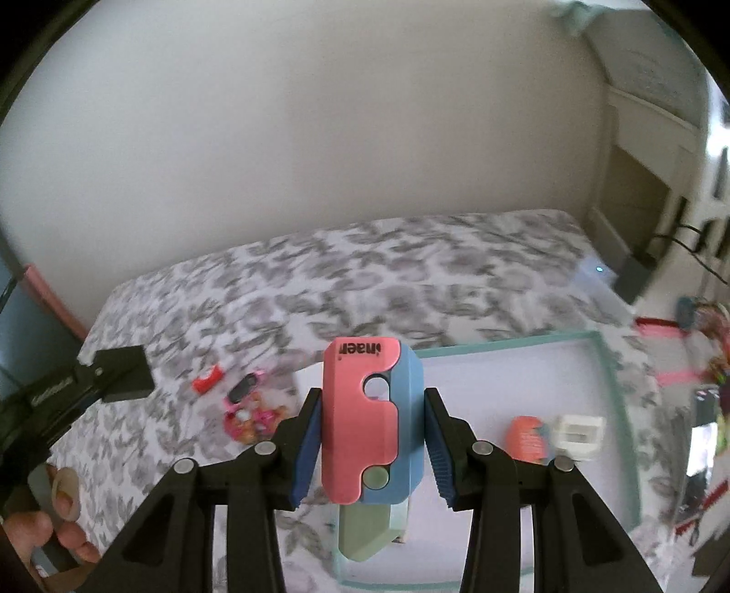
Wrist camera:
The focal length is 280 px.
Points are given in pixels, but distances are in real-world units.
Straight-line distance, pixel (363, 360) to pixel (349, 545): 88 millimeters.
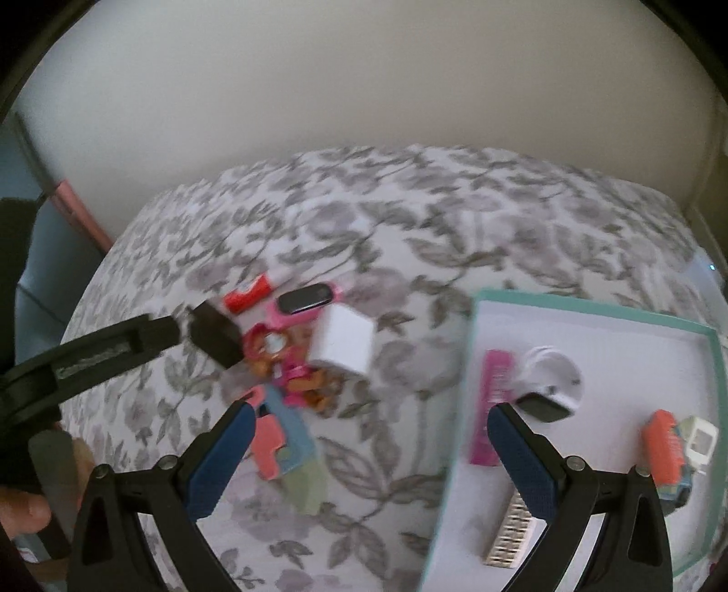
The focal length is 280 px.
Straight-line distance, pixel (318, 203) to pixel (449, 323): 228 millimeters.
